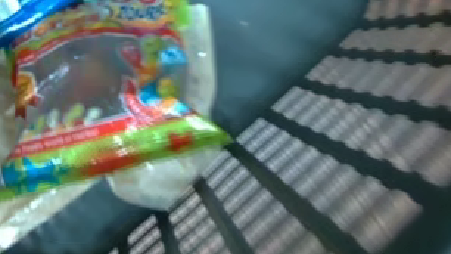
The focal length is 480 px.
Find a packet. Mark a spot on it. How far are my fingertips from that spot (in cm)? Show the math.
Where the fingertips would meet: pixel (200, 250), depth: about 9.5 cm
Packet: pixel (100, 59), depth: about 33.8 cm
Forward = object depth - fingertip depth = 33.8 - 9.5 = 24.3 cm
Right of the fingertips: about -7.2 cm
Down from the fingertips: about -4.8 cm
Total distance = sqrt(forward^2 + right^2 + down^2) = sqrt(24.3^2 + (-7.2)^2 + (-4.8)^2) = 25.8 cm
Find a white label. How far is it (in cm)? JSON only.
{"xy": [2, 6], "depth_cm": 33.5}
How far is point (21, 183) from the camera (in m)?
0.31
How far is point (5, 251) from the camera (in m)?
0.35
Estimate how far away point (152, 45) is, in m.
0.34
